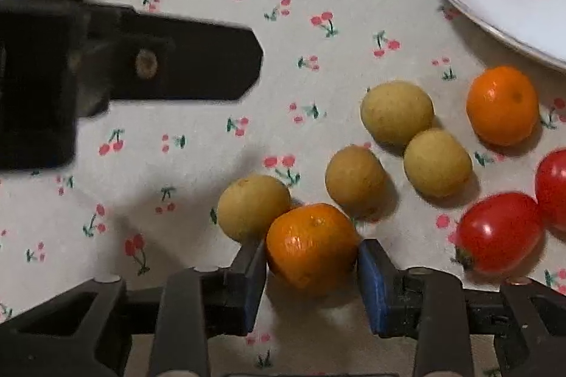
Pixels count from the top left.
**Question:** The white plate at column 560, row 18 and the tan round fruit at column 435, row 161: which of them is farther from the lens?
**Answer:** white plate

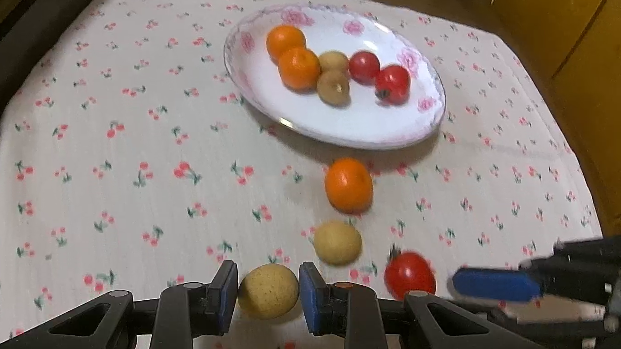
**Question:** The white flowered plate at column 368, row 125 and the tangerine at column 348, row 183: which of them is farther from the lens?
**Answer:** white flowered plate

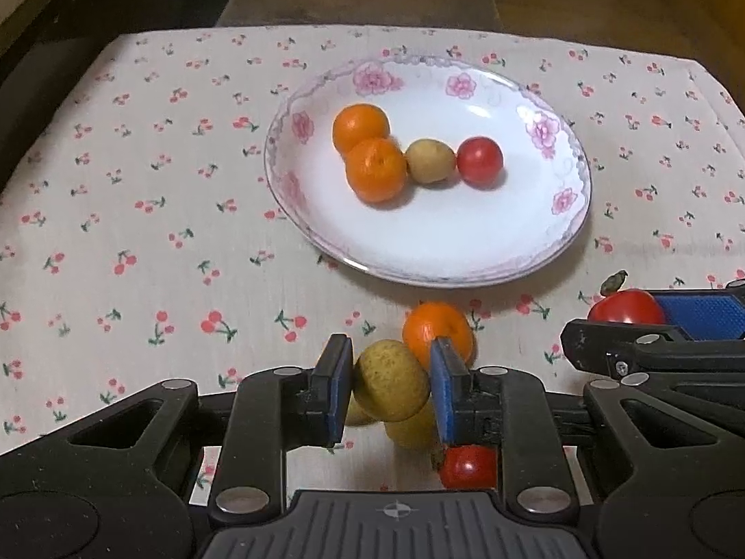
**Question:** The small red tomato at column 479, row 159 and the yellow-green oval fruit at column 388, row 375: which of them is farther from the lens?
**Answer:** small red tomato

